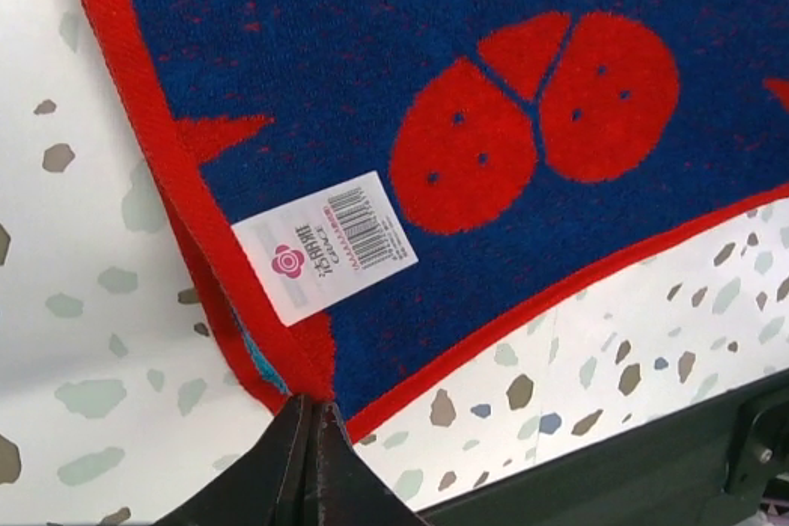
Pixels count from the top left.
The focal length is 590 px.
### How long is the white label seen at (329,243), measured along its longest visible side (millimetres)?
47 millimeters

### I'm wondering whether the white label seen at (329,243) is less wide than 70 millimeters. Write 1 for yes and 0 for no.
1

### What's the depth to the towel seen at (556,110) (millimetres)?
198 millimeters

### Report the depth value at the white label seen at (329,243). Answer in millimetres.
177 millimeters

